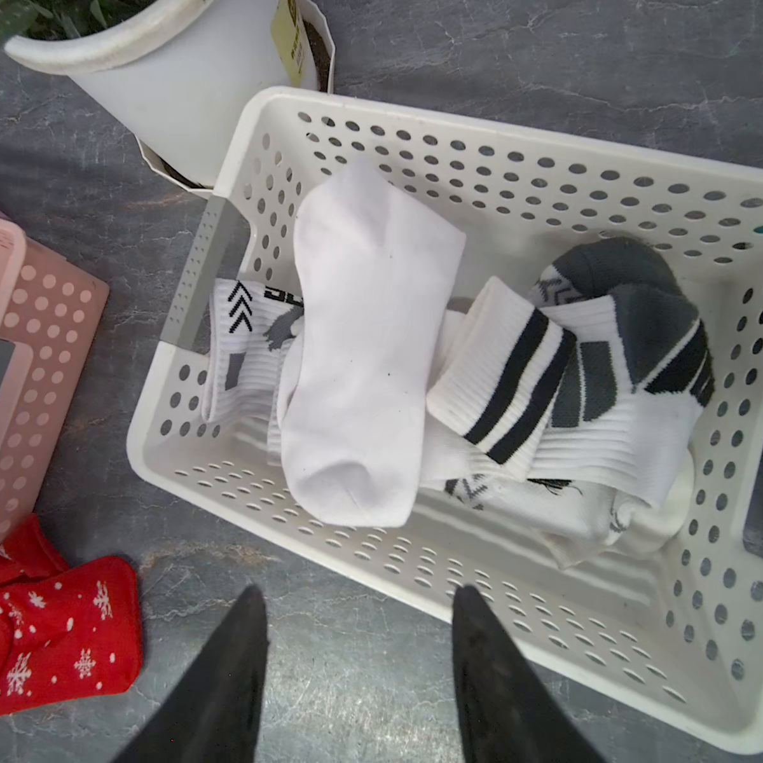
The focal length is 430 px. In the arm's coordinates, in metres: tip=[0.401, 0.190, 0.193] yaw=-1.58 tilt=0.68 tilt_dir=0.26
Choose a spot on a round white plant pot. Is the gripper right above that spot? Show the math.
Round white plant pot: at (171, 85)
Going straight down, the gripper lands at: (414, 518)
Offset right in the image ≈ -0.111 m
Offset up in the image ≈ 0.204 m
Image right, in the arm's axes = (cos(yaw), sin(yaw)) = (cos(-1.58), sin(-1.58)) = (-0.009, -1.000)
Image up, in the arm's axes = (-sin(yaw), cos(yaw)) = (1.000, -0.009)
Move = offset right × image right + offset up × image up = -0.111 × (-0.009, -1.000) + 0.204 × (1.000, -0.009) = (0.205, 0.109) m
Target = tip + move = (0.401, 0.190) + (0.205, 0.109) = (0.606, 0.299) m
Length of the move = √(0.205² + 0.109²) = 0.232 m
Lined up (within 0.02 m)? 0.232 ≥ 0.02, so no
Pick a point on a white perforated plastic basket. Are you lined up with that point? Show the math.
White perforated plastic basket: at (529, 148)
Going straight down, the gripper lands at: (414, 518)
Offset right in the image ≈ 0.062 m
Offset up in the image ≈ 0.169 m
Image right, in the arm's axes = (cos(yaw), sin(yaw)) = (cos(-1.58), sin(-1.58)) = (-0.009, -1.000)
Image up, in the arm's axes = (-sin(yaw), cos(yaw)) = (1.000, -0.009)
Move = offset right × image right + offset up × image up = 0.062 × (-0.009, -1.000) + 0.169 × (1.000, -0.009) = (0.168, -0.064) m
Target = tip + move = (0.401, 0.190) + (0.168, -0.064) = (0.569, 0.126) m
Length of the move = √(0.168² + (-0.064)²) = 0.180 m
Lined up (within 0.02 m)? 0.180 ≥ 0.02, so no
